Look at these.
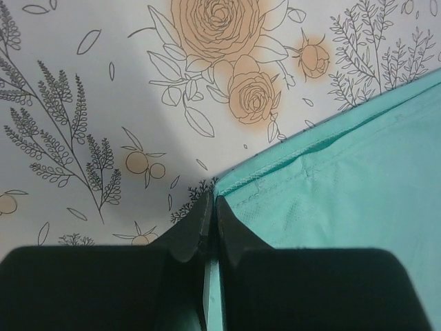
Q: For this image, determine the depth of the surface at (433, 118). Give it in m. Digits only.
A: 0.184
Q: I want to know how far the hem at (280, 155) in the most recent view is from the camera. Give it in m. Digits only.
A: 0.155
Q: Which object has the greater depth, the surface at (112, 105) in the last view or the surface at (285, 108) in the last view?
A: surface at (285, 108) in the last view
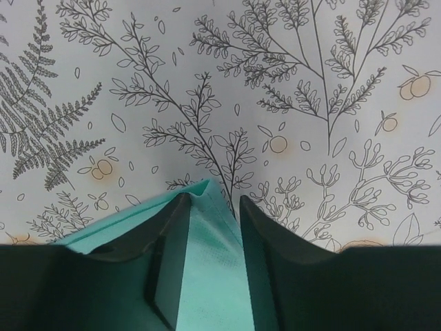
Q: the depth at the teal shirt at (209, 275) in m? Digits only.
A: 0.173
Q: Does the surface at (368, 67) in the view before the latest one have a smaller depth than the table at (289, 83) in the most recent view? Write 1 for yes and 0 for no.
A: 0
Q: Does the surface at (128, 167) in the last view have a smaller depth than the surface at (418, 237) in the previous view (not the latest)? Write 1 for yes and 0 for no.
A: 1
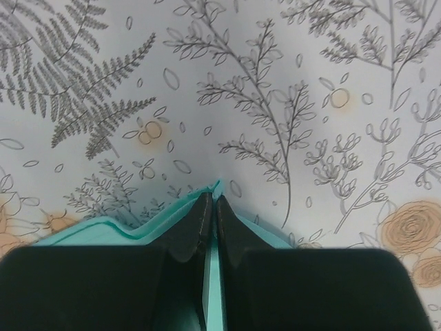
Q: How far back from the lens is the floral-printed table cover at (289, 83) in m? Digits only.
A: 0.128
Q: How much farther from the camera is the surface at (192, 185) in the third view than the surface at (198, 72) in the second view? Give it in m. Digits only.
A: 0.024
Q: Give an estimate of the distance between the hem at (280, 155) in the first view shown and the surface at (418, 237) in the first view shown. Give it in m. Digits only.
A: 0.165
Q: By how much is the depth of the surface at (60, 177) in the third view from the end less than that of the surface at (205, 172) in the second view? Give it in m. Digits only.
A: 0.023
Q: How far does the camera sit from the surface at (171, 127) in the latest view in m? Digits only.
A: 0.137
